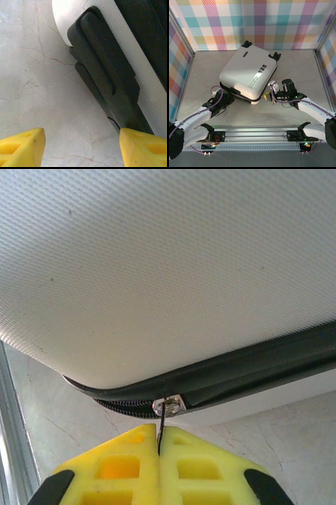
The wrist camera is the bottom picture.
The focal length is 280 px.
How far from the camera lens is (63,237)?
69 mm

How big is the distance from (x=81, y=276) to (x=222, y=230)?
40mm

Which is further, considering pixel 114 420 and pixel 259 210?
pixel 114 420

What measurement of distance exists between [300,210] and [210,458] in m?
0.066

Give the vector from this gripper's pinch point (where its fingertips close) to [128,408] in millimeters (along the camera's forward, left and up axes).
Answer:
(31, 15, 3)

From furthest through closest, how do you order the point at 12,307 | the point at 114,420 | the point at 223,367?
the point at 114,420 > the point at 223,367 > the point at 12,307

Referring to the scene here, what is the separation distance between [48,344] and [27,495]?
236 millimetres

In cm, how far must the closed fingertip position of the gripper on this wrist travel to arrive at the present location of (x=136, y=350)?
3.3

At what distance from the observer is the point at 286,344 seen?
106 mm

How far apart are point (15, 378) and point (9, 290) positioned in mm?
312

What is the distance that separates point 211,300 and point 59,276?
0.046m

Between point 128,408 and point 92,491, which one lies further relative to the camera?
point 128,408

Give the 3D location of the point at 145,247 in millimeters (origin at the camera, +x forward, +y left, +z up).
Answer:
(73, 6, 24)

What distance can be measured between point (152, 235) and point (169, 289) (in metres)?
0.018

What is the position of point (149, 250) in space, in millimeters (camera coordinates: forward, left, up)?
(73, 5, 23)

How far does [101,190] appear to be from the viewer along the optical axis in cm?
6.2

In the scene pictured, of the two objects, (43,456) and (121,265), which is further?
(43,456)

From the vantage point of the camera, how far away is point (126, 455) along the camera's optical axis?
0.230ft

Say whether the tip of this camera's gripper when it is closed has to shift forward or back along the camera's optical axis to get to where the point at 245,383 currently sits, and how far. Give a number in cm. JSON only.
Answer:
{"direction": "forward", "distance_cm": 3.7}

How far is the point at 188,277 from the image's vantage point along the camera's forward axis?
81mm

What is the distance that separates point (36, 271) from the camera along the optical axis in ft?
0.245

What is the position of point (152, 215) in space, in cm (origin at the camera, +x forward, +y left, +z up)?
(6.7, 0.4, 3.0)

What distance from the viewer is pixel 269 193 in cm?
6.5

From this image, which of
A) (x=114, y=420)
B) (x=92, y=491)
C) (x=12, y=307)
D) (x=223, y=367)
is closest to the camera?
(x=92, y=491)

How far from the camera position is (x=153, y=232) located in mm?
70

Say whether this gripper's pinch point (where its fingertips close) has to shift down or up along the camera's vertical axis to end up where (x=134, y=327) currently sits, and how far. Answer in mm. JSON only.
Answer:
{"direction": "up", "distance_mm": 39}

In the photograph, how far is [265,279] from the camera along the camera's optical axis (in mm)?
84
